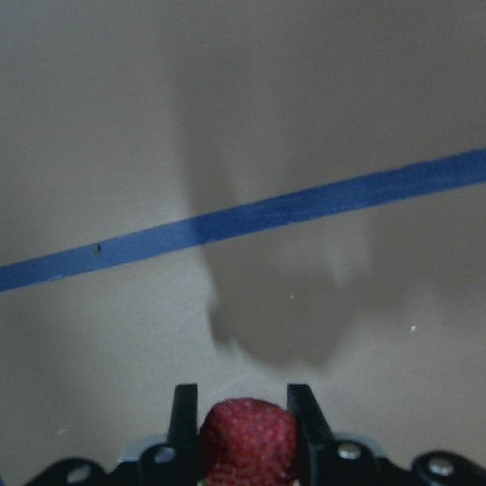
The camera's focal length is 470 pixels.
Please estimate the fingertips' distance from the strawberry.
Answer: Around 1.2 inches
